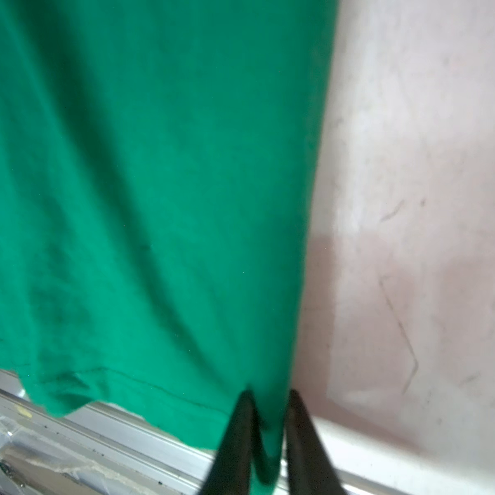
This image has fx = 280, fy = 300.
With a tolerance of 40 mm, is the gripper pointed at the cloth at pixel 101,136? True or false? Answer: False.
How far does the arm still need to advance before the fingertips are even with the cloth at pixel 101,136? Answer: 17 mm ahead.
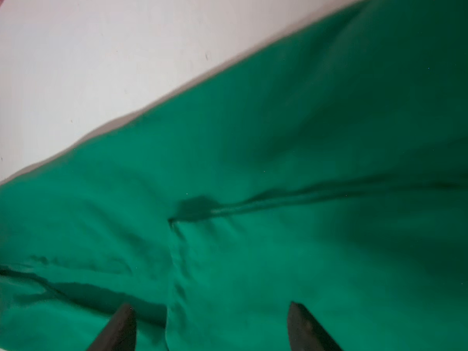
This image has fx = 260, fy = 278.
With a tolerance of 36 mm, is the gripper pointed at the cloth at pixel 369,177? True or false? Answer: False.
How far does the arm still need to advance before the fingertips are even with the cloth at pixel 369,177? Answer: 30 mm ahead.
